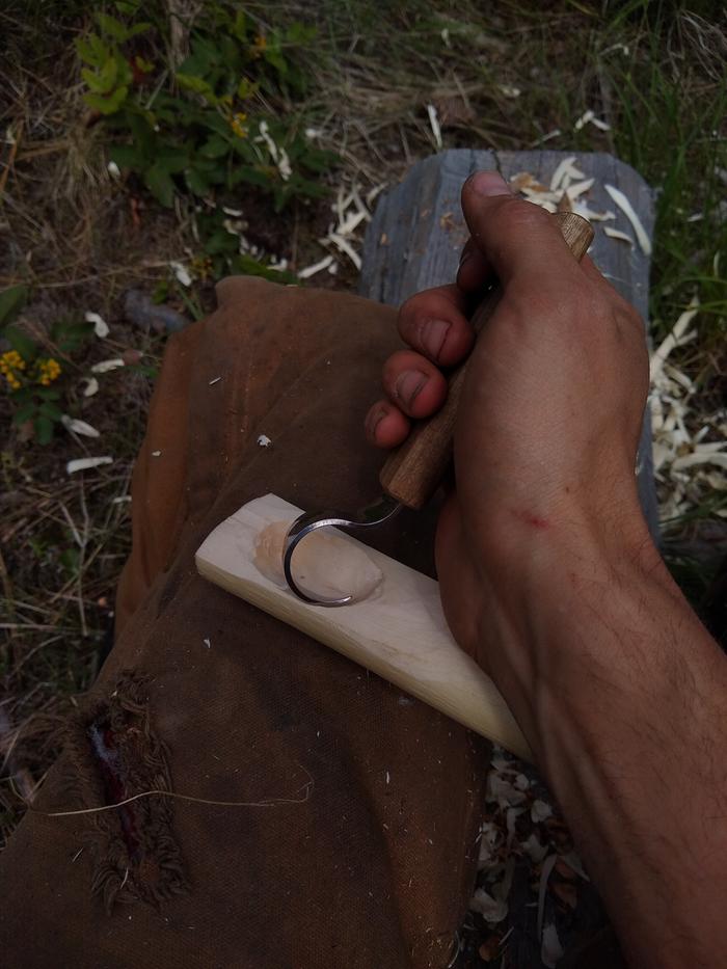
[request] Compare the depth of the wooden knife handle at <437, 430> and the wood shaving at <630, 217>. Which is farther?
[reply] wood shaving
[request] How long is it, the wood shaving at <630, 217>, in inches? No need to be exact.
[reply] 2
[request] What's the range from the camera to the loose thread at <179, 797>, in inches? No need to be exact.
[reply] 14
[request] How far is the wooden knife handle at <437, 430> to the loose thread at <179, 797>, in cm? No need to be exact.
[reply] 16
